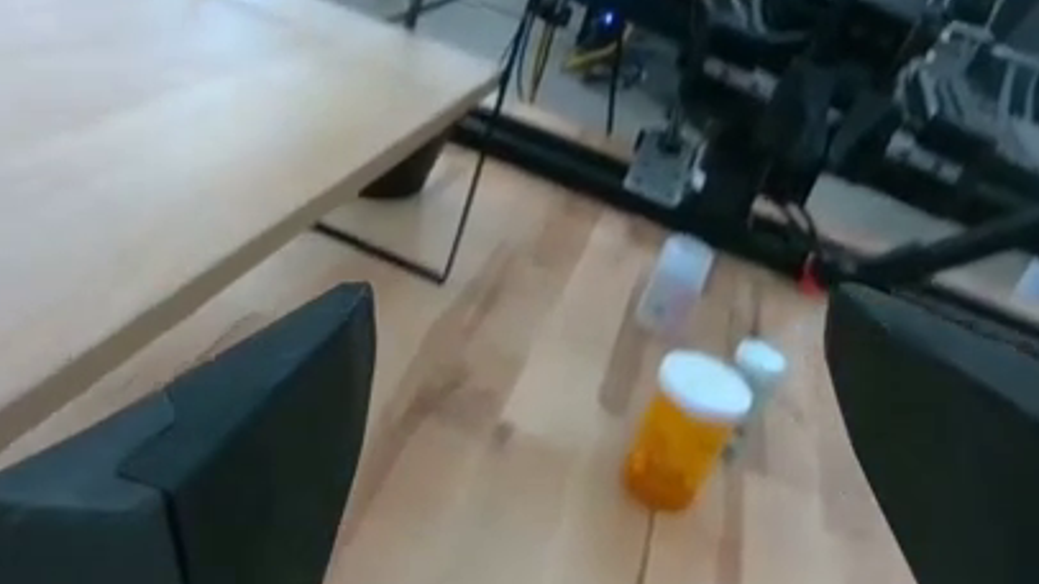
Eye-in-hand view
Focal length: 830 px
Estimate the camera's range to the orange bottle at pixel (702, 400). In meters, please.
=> 0.377 m
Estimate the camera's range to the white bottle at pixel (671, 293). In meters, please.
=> 0.550 m
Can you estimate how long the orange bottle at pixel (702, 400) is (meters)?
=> 0.078 m
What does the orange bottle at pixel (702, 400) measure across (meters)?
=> 0.038 m
